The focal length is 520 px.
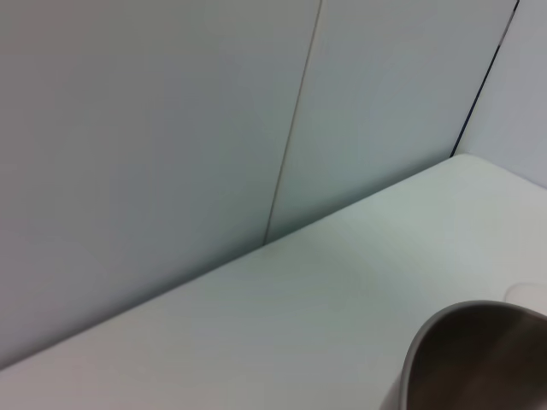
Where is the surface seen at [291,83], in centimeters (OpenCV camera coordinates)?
(1.9, -9.9, 41.5)

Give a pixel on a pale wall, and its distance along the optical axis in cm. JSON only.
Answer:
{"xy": [171, 129], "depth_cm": 34.9}

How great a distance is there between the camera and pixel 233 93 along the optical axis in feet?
1.224

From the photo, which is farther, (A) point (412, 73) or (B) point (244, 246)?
(A) point (412, 73)

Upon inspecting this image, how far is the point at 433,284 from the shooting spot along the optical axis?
0.506 meters

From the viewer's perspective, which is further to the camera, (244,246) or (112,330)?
(244,246)

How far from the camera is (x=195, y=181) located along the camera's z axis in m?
0.394

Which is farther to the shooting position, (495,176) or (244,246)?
(495,176)

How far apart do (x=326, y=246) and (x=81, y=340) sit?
250 millimetres

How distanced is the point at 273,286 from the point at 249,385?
0.107 meters

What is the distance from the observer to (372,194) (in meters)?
0.650

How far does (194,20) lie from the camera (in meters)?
0.315

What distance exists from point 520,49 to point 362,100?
30.7cm

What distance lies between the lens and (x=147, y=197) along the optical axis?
0.367m

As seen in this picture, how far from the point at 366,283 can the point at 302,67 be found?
20.6 cm

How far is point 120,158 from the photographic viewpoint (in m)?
0.331

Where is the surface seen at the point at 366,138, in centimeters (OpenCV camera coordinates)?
(10.5, -7.3, 55.9)

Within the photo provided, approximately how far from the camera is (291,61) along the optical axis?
1.312 feet
